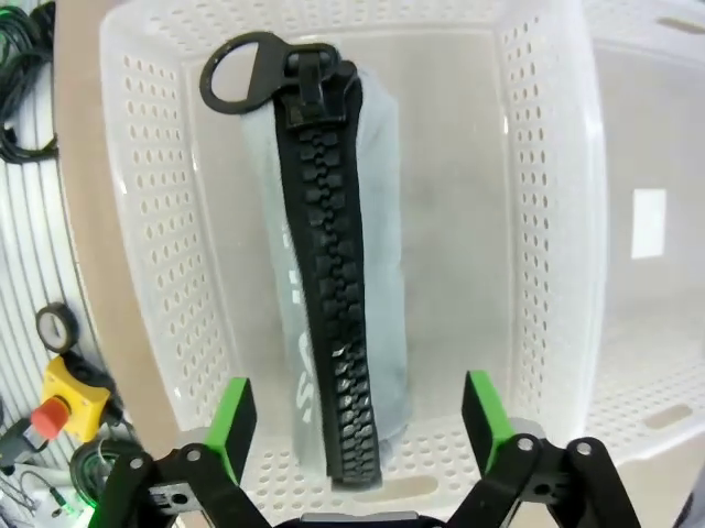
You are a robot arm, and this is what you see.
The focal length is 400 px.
Query: Looking at this photo, what's the depth of point (668, 118)?
A) 21.3 cm B) 29.8 cm C) 15.2 cm
Result: A)
Query: Tell me the distance from the camera to point (533, 106).
A) 18.6 cm B) 8.8 cm C) 83.3 cm D) 39.4 cm
Result: A)
Query: what's the real distance point (668, 118) to point (483, 303)
A) 20.3 cm B) 70.2 cm C) 37.7 cm
Result: A)
Query: Compared with point (96, 106), is point (691, 317) closer to the camera?
A) No B) Yes
Result: A)
Query: What's the depth to point (483, 303)?
A) 13.5 cm B) 44.6 cm C) 24.5 cm
Result: C)
